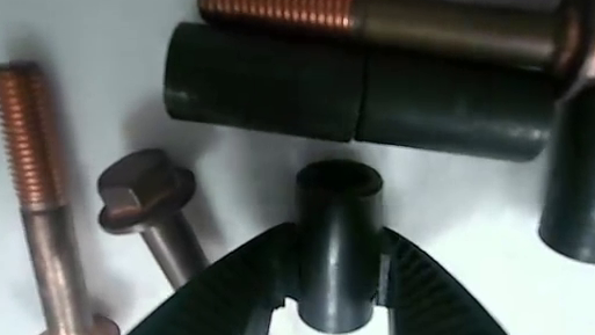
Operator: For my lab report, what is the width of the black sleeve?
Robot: 0.7 inches
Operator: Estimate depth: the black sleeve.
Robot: 4.1 inches
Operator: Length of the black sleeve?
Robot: 1.5 inches
